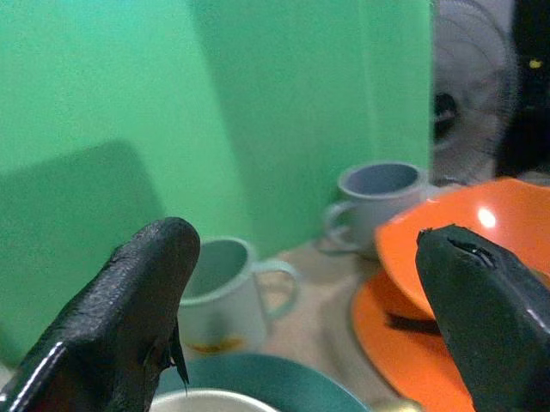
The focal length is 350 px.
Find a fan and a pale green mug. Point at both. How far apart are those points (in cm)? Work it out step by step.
Fan: at (474, 55), depth ≈ 69.6 cm
Pale green mug: at (224, 315), depth ≈ 24.5 cm
Difference across the image ≈ 57.2 cm
Depth difference = 69.6 - 24.5 = 45.1 cm
Total distance = √(difference across the image² + depth difference²) = √(57.2² + 45.1²) = 72.8 cm
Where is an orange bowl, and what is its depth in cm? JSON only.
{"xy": [507, 210], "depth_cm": 30.2}
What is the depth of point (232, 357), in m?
0.25
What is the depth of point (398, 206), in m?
0.31
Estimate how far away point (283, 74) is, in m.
0.33
